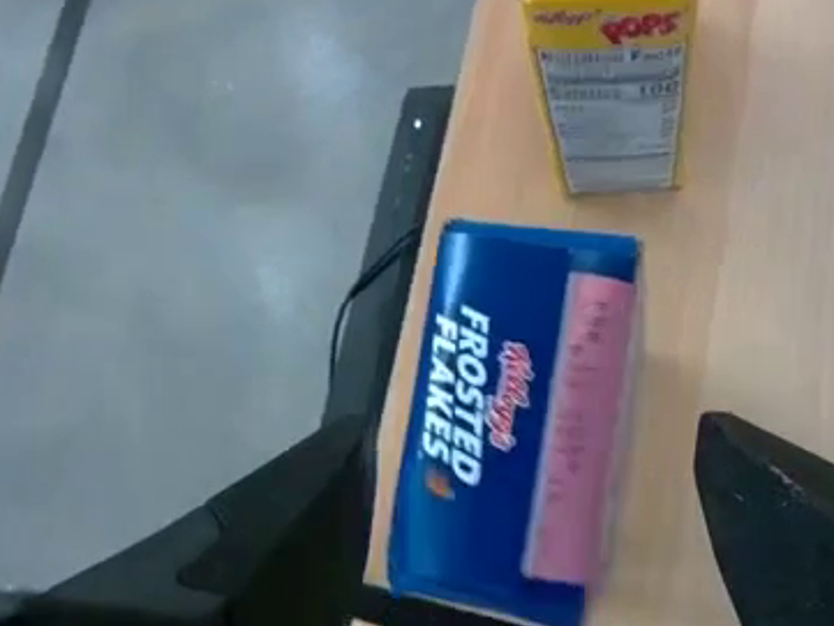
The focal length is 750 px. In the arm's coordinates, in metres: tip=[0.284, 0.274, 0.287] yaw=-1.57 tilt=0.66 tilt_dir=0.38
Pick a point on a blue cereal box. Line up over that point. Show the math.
Blue cereal box: pixel (523, 393)
Going straight down, the gripper lands at: (572, 459)
Offset right in the image ≈ -0.008 m
Offset up in the image ≈ 0.012 m
Image right, in the arm's axes = (cos(yaw), sin(yaw)) = (cos(-1.57), sin(-1.57)) = (0.001, -1.000)
Image up, in the arm's axes = (-sin(yaw), cos(yaw)) = (1.000, 0.001)
Move = offset right × image right + offset up × image up = -0.008 × (0.001, -1.000) + 0.012 × (1.000, 0.001) = (0.012, 0.008) m
Goal = tip + move = (0.284, 0.274) + (0.012, 0.008) = (0.296, 0.282) m
Distance to move = √(0.012² + 0.008²) = 0.014 m
Lined up already (within 0.02 m)? 0.014 < 0.02, so yes
